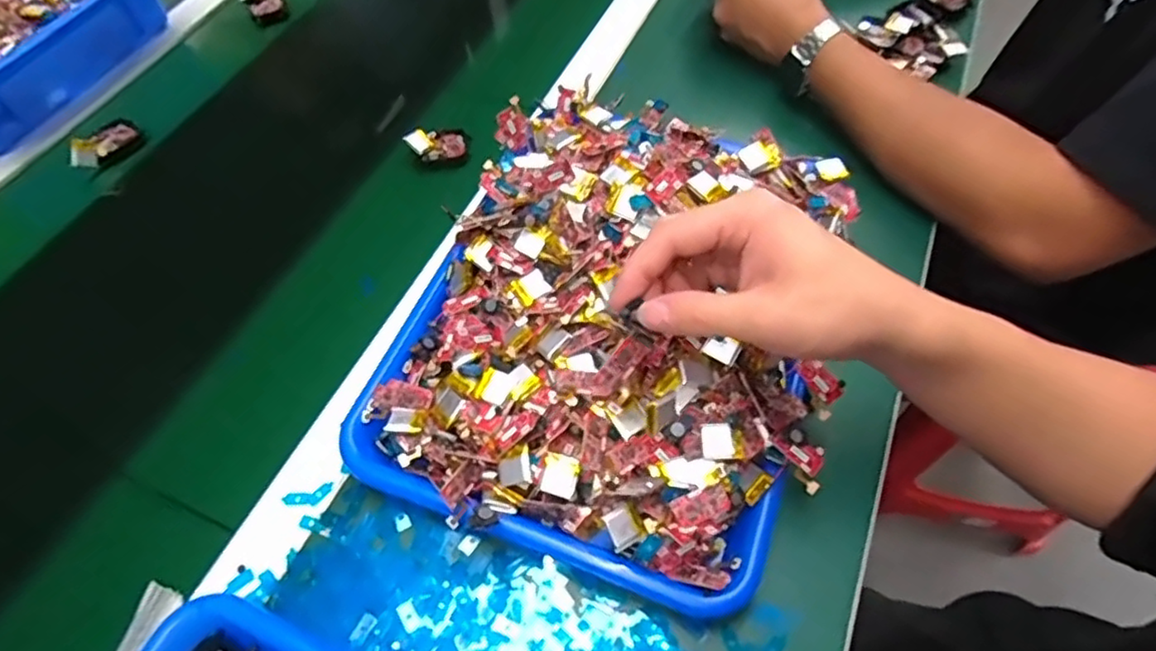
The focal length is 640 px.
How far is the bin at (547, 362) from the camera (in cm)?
41.3
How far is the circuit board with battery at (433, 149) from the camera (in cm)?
54.8
